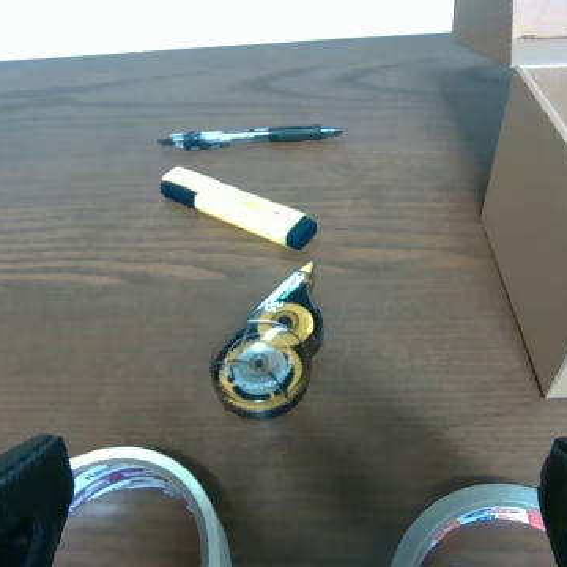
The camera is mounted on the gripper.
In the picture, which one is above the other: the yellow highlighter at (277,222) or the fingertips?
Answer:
In the picture, the yellow highlighter at (277,222) is above the fingertips.
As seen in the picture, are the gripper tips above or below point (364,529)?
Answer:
The gripper tips appear above point (364,529) in the picture.
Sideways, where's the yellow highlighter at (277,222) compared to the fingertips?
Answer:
Approximately 0.015 meters to the left.
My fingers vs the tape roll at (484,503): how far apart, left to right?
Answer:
Roughly 0.073 meters to the right for the tape roll at (484,503).
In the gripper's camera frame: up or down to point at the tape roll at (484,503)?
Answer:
Needs to go down.
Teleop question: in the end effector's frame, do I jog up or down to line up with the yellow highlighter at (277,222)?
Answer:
In the gripper frame, the vertical direction toward the yellow highlighter at (277,222) is down.
